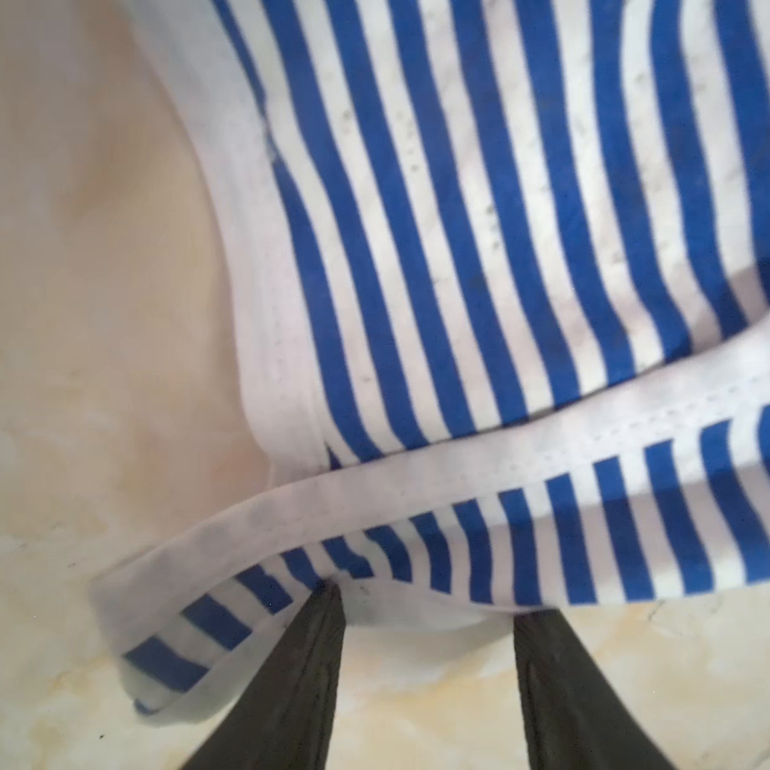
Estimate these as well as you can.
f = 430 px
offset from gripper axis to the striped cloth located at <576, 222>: right: 2.5 cm and up: 7.7 cm
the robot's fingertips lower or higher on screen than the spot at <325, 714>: higher
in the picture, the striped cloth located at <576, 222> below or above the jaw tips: above
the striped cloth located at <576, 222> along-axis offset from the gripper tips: 0.9 cm
